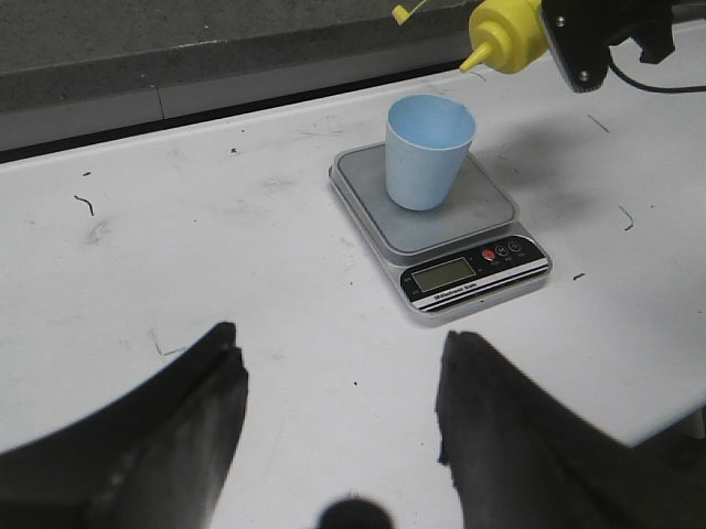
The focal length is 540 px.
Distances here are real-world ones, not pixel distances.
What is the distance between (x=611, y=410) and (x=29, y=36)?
624 millimetres

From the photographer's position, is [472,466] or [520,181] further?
[520,181]

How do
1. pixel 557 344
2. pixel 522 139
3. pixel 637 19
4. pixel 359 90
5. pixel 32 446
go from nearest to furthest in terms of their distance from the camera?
pixel 32 446
pixel 637 19
pixel 557 344
pixel 522 139
pixel 359 90

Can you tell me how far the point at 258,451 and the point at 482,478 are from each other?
31.5cm

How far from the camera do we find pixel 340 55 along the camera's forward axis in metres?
0.638

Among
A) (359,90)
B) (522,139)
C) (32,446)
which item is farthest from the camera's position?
(359,90)

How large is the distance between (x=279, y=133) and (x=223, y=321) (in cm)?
25.6

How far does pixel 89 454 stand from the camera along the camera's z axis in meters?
0.067

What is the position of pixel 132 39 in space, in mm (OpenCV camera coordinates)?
(-222, -202, 547)

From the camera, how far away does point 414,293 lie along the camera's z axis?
45.2 centimetres

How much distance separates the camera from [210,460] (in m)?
0.095

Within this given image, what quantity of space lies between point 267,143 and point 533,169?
299 millimetres

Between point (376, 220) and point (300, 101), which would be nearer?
point (376, 220)

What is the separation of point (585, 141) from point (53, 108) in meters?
0.585

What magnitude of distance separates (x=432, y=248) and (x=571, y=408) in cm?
16.5

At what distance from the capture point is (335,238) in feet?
1.700

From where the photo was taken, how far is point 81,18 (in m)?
0.565

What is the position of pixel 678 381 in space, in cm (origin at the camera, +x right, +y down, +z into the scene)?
(26.2, 11.5, 44.0)

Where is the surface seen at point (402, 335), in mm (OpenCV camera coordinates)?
(40, 80, 450)

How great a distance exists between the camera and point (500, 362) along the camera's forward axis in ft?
0.327

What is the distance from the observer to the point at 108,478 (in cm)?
6.2

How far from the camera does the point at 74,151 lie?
1.879ft

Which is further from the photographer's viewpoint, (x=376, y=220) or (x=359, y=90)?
(x=359, y=90)
